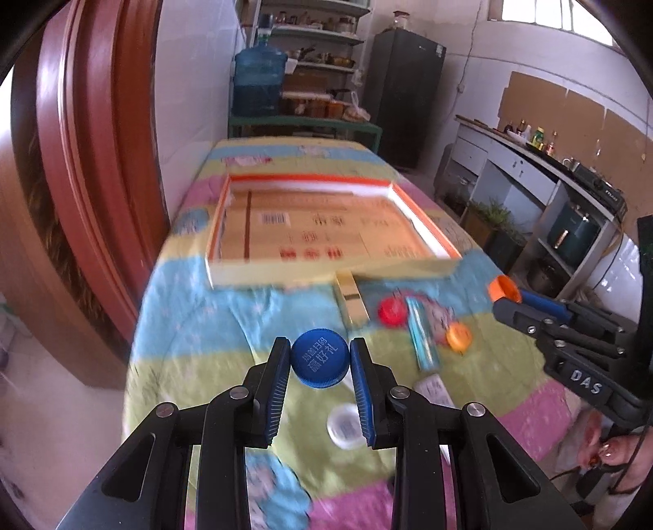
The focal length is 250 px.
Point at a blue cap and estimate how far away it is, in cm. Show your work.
Position in the image: (320, 357)
Opposite edges: (320, 328), (320, 388)
Span in pixels = 388 − 328 = 60 px
Actual span ≈ 2.9 cm
Distance from the camera = focal length × actual span ÷ span in pixels = 250 × 2.9 ÷ 60 = 12.1 cm
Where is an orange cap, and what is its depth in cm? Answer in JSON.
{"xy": [502, 288], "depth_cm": 16.1}
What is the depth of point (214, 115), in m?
0.633
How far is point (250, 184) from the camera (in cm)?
39.1
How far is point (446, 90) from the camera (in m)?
1.743
